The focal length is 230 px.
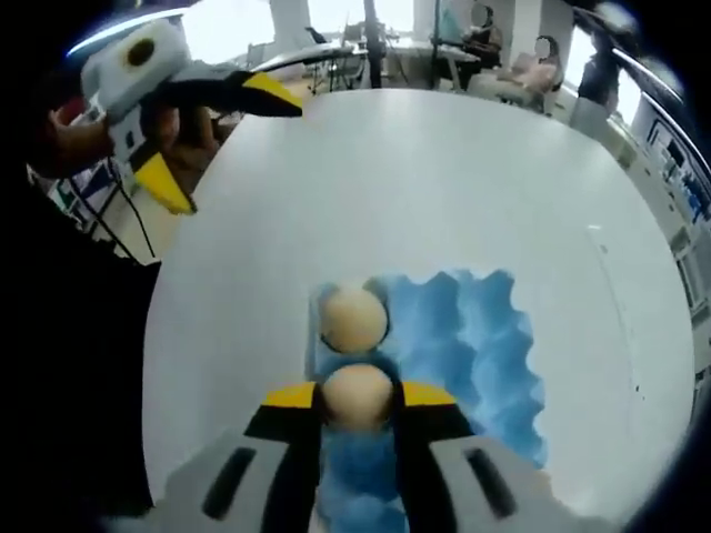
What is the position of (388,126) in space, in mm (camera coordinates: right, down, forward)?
(48, -239, 322)

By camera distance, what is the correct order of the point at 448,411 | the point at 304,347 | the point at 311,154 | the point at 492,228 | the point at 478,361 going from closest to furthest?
the point at 448,411 → the point at 478,361 → the point at 304,347 → the point at 492,228 → the point at 311,154

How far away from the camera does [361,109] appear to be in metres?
0.366

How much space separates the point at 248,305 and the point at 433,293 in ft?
0.502

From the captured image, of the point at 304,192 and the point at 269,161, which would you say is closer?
the point at 304,192

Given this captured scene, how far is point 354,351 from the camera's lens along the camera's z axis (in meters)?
0.123

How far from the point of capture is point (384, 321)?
128 millimetres

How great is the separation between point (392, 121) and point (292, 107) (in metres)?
0.289

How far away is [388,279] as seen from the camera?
15.3 cm

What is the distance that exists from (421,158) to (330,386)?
11.10 inches

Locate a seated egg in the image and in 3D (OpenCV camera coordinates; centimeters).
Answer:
(353, 319), at (-0.3, 2.5, 12.4)

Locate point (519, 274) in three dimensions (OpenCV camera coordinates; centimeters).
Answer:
(15.2, 0.1, 18.3)

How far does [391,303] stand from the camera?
14.7 cm

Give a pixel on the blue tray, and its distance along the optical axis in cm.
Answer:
[489,344], 13.2 cm

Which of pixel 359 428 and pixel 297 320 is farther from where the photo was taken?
pixel 297 320

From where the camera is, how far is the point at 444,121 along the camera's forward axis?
331 millimetres

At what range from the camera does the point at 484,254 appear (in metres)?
0.195

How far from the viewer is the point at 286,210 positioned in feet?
0.784

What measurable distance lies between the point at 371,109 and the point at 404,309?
397 millimetres
